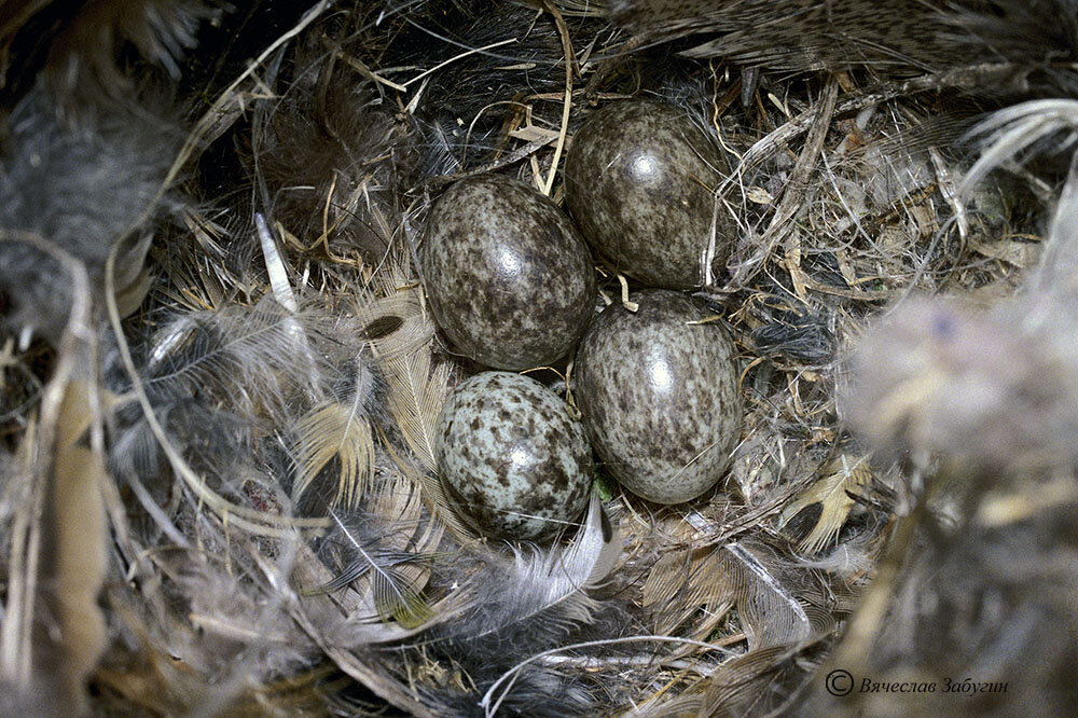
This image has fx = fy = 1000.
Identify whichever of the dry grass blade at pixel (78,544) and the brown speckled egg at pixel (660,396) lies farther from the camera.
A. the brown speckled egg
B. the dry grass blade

A

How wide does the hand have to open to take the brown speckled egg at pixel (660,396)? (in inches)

0.6 inches

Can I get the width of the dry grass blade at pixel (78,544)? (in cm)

0.4 centimeters

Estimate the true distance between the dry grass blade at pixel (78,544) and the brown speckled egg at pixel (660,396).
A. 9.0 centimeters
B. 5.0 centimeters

B

